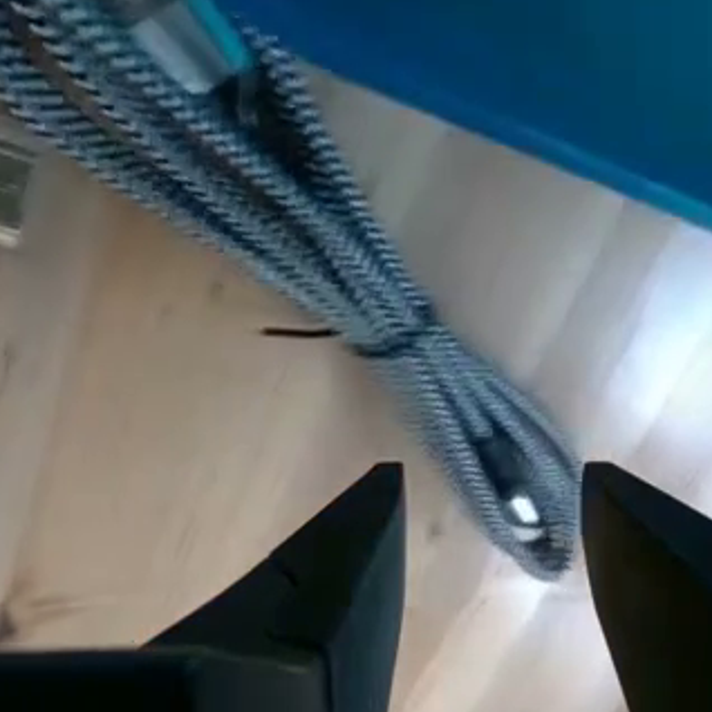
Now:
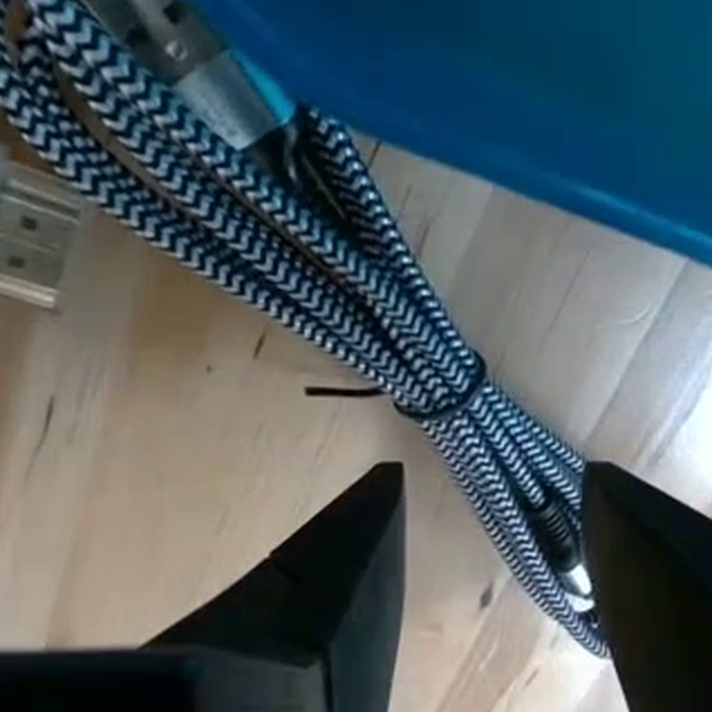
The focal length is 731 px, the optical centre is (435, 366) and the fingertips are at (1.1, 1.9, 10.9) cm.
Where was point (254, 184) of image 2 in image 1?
[209, 128]
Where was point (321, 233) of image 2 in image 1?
[274, 177]
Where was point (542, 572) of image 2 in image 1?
[492, 507]
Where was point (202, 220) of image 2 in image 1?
[159, 163]
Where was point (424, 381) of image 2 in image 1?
[376, 321]
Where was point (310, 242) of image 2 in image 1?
[263, 186]
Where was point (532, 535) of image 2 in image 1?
[482, 471]
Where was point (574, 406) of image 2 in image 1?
[518, 342]
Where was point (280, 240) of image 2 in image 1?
[235, 183]
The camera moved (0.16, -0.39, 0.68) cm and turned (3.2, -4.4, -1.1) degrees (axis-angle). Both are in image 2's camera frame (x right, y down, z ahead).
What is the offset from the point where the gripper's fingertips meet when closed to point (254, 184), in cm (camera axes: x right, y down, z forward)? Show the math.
Same point in image 1: (209, 128)
Lens distortion: small
With the camera's turn undone = (209, 128) rotated by (-3.2, 4.4, 1.1) degrees = (276, 173)
Parallax in x = 276 - 254 = 22 px
Pixels from centre = 276 - 435 = -159 px
Depth = (focal length * move right - pixels from centre * move ahead) / parallax = (731 * 0.16 - (-159) * 0.68) / 22 = (116.96 - (-108.12)) / 22 = 225.08 / 22 = 10.2 cm
Right of the camera = (x - centre x) * depth / focal length = (254 - 435) * 10.2 / 731 = -2.5 cm
Down from the camera = (y - centre y) * depth / focal length = (184 - 366) * 10.2 / 731 = -2.5 cm
From the fingertips = (right, down, depth) - fingertips = (-2.5, -2.5, 10.2) - (1.1, 1.9, 10.9) = (-3.6, -4.4, -0.7) cm
Between the fingers? no
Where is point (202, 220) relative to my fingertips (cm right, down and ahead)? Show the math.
Same point in image 1: (159, 163)
Lens distortion: small
With the camera's turn undone = (159, 163) rotated by (-3.2, 4.4, 1.1) degrees = (228, 206)
Parallax in x = 228 - 202 = 26 px
Pixels from centre = 228 - 435 = -207 px
Depth = (focal length * move right - pixels from centre * move ahead) / parallax = (731 * 0.16 - (-207) * 0.68) / 26 = (116.96 - (-140.76)) / 26 = 257.72 / 26 = 9.9 cm
Right of the camera = (x - centre x) * depth / focal length = (202 - 435) * 9.9 / 731 = -3.2 cm
Down from the camera = (y - centre y) * depth / focal length = (220 - 366) * 9.9 / 731 = -2.0 cm
From the fingertips = (right, down, depth) - fingertips = (-3.2, -2.0, 9.9) - (1.1, 1.9, 10.9) = (-4.3, -3.9, -1.0) cm
Between the fingers? no
